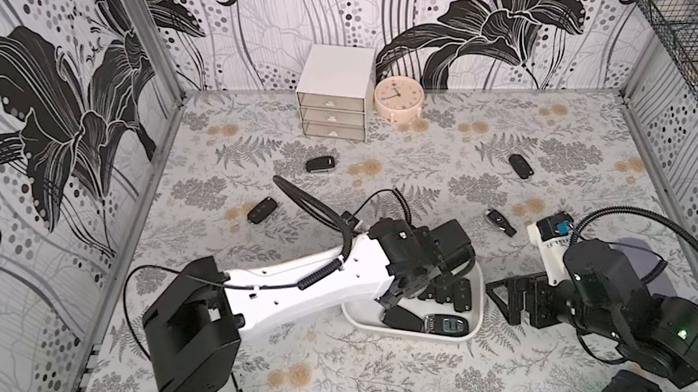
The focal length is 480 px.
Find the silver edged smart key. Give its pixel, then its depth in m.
(450, 325), 0.845 m
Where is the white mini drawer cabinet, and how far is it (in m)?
(334, 87), 1.050 m
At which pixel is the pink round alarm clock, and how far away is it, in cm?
(396, 99), 118.6 cm
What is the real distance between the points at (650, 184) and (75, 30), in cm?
121.1
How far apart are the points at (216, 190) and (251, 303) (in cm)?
65.1
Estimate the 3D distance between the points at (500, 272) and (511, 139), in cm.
34.4
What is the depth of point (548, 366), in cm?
81.8
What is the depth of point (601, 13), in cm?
110.4
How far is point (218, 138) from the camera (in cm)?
115.1
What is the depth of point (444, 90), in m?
1.264
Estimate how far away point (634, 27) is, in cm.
112.9
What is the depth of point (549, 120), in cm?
117.7
